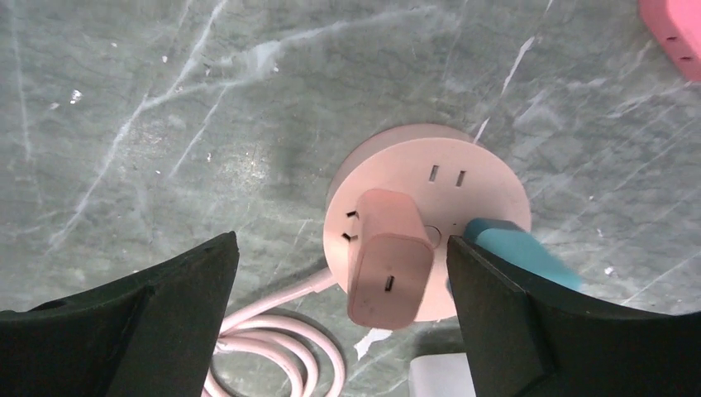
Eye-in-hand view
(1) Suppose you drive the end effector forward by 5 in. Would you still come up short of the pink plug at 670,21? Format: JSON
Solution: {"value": false}
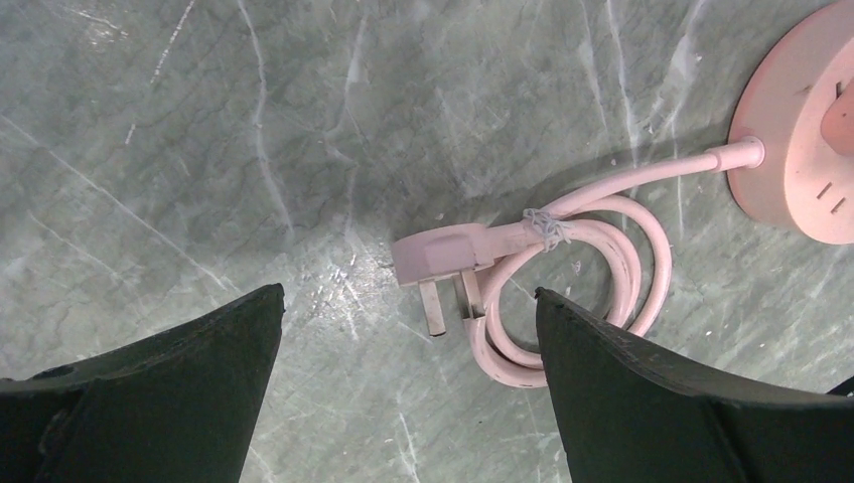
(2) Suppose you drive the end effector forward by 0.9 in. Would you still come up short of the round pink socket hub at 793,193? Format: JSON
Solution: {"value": true}
